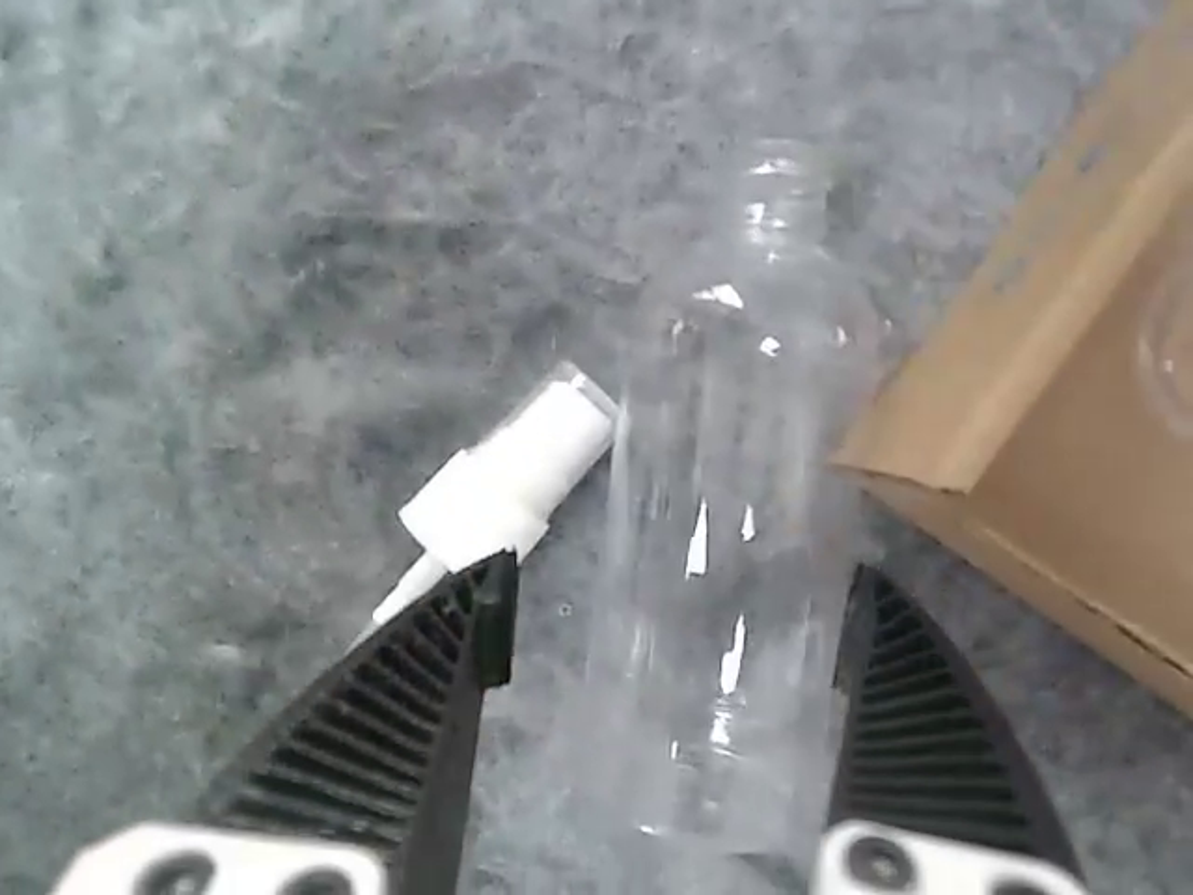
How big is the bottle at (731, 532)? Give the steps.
Actual size: about 13.8 cm
Opposite edges: (694, 843), (780, 139)
Size in the image = sqrt((780 - 694)^2 + (843 - 139)^2) = 709 px
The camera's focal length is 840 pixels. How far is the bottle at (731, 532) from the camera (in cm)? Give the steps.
Distance from the camera = focal length * actual size / size in the image = 840 * 13.8 / 709 = 16.3 cm
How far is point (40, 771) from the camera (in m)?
0.171
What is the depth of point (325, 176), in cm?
16.3
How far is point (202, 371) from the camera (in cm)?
16.6
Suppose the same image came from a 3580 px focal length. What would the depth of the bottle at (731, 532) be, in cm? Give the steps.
Distance from the camera = focal length * actual size / size in the image = 3580 * 13.8 / 709 = 69.7 cm
